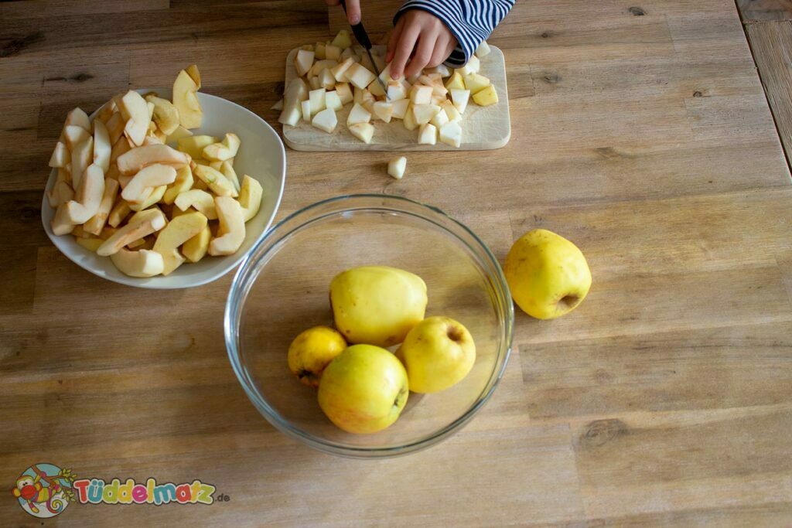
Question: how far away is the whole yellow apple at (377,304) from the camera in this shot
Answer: 804 millimetres

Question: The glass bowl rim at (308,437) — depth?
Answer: 772 millimetres

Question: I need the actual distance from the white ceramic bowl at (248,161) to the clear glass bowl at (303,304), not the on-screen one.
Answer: 158 millimetres

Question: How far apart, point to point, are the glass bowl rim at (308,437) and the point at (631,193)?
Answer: 409 millimetres

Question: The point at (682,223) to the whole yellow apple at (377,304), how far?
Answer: 331 millimetres

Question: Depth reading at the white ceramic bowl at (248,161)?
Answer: 934 millimetres

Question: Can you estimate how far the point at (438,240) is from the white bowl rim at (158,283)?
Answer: 260 millimetres

